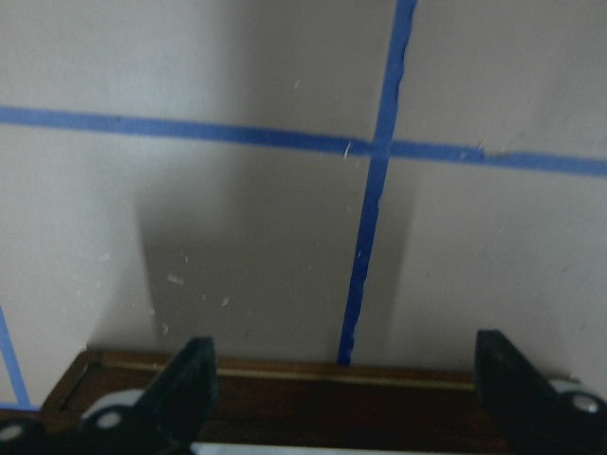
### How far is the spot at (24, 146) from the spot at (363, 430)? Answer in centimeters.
25.3 centimetres

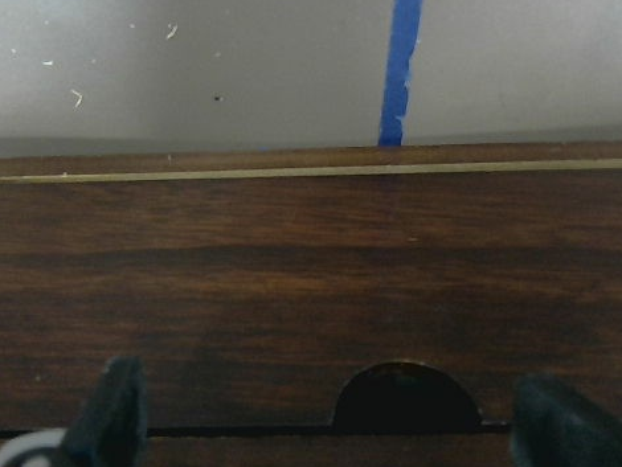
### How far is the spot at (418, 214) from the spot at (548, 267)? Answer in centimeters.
4.6 centimetres

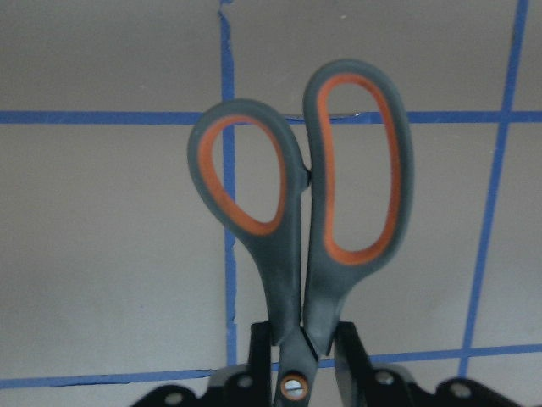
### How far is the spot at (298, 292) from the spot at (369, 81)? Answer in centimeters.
18.4 centimetres

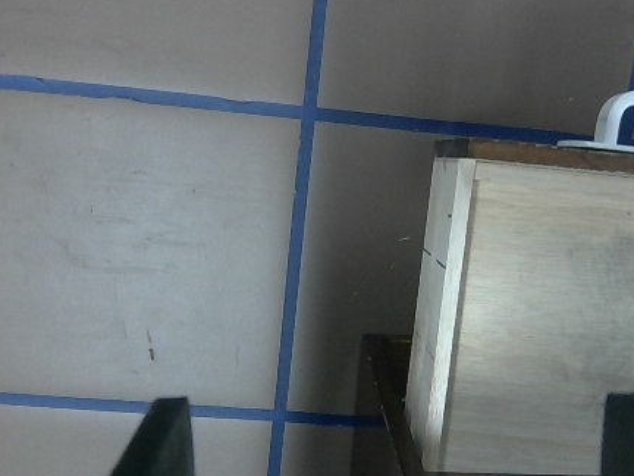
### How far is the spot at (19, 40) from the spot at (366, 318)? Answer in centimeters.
31.7 centimetres

